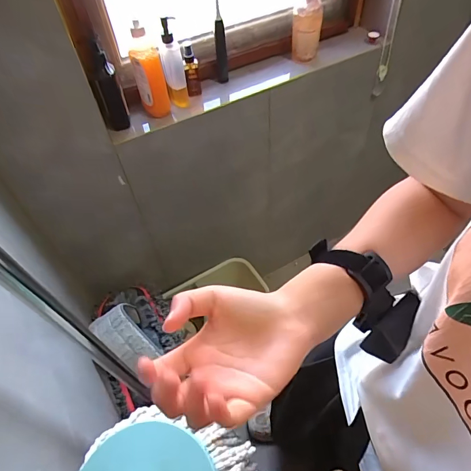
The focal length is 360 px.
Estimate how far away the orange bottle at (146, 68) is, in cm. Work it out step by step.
Opposite edges: (135, 19), (160, 118)
Physical size ~ 23.8 cm
Size in pixels = sqrt((160 - 135)**2 + (118 - 19)**2) = 102 px
Distance from the camera = focal length * physical size / size in pixels = 360 * 23.8 / 102 = 84.0 cm
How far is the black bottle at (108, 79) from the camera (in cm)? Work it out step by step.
Opposite edges: (92, 38), (122, 130)
Physical size ~ 21.8 cm
Size in pixels = sqrt((122 - 92)**2 + (130 - 38)**2) = 97 px
Distance from the camera = focal length * physical size / size in pixels = 360 * 21.8 / 97 = 80.9 cm
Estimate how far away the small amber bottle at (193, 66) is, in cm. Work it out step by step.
Opposite edges: (188, 41), (194, 96)
Physical size ~ 13.9 cm
Size in pixels = sqrt((194 - 188)**2 + (96 - 41)**2) = 55 px
Distance from the camera = focal length * physical size / size in pixels = 360 * 13.9 / 55 = 91.0 cm
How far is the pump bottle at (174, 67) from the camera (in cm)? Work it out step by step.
Opposite edges: (163, 17), (181, 107)
Physical size ~ 22.3 cm
Size in pixels = sqrt((181 - 163)**2 + (107 - 17)**2) = 92 px
Distance from the camera = focal length * physical size / size in pixels = 360 * 22.3 / 92 = 87.3 cm
